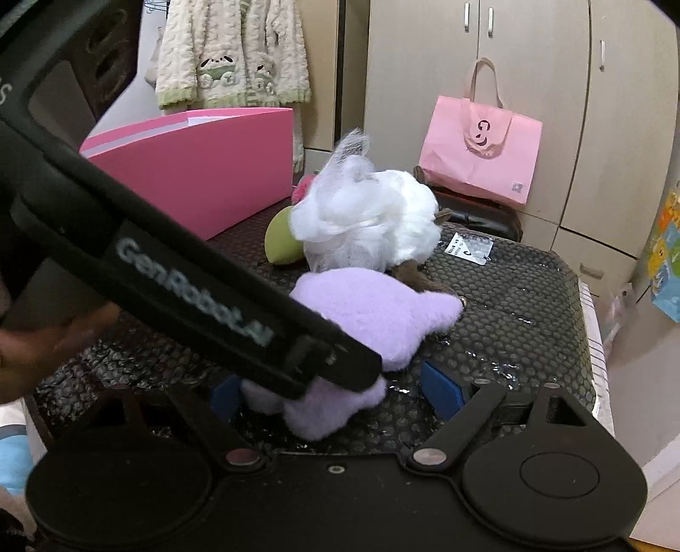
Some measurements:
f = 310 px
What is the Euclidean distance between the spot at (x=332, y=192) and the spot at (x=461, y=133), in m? 0.748
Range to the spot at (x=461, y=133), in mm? 733
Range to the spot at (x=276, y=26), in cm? 79.3
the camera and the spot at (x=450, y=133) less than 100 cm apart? yes
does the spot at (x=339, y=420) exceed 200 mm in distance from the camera no
